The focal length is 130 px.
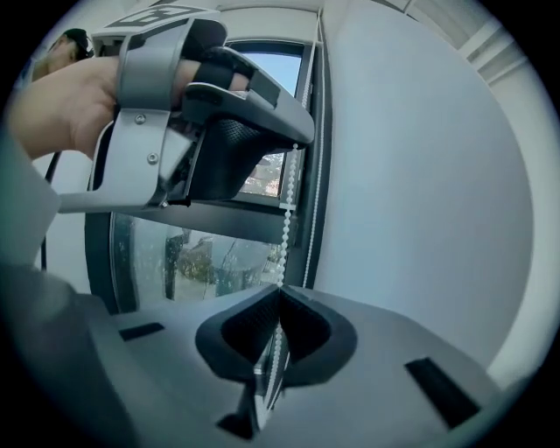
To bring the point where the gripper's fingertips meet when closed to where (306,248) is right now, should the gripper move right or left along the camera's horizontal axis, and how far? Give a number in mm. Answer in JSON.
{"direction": "right", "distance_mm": 50}

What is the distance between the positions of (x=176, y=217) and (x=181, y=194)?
0.213 m

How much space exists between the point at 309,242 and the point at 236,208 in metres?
0.157

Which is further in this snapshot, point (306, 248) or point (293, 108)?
point (306, 248)

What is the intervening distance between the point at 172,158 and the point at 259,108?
0.070 meters

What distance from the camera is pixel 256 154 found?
0.116 meters

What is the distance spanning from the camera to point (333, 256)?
17.4cm

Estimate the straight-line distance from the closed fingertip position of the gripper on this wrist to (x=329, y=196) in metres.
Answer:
0.169

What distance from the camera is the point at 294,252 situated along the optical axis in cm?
25.5

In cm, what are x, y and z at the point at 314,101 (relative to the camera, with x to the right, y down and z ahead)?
(8.0, -28.9, 24.6)

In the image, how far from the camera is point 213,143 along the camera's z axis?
0.098m

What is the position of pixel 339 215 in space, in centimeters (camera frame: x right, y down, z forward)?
(8.1, -0.9, 17.6)

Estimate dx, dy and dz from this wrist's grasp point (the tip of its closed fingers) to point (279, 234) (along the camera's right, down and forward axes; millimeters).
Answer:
(4, -26, 160)

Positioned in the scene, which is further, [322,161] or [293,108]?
[322,161]

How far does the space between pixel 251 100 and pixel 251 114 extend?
1.1cm

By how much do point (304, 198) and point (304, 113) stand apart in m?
0.156

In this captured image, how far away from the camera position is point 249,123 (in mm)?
91

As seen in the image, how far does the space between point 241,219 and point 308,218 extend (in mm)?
135

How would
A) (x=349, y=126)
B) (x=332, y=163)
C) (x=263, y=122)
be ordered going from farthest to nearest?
(x=332, y=163), (x=349, y=126), (x=263, y=122)

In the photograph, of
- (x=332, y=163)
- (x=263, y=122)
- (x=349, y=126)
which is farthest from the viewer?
(x=332, y=163)

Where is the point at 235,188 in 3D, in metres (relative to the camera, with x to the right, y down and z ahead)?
(-0.044, -0.032, 0.122)

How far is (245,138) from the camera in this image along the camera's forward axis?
106 millimetres

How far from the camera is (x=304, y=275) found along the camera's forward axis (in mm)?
216

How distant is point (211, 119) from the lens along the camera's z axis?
0.274 feet

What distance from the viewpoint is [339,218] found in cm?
17.5

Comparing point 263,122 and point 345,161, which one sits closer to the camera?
point 263,122

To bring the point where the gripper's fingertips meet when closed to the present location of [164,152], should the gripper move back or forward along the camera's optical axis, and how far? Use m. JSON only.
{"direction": "back", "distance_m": 0.049}
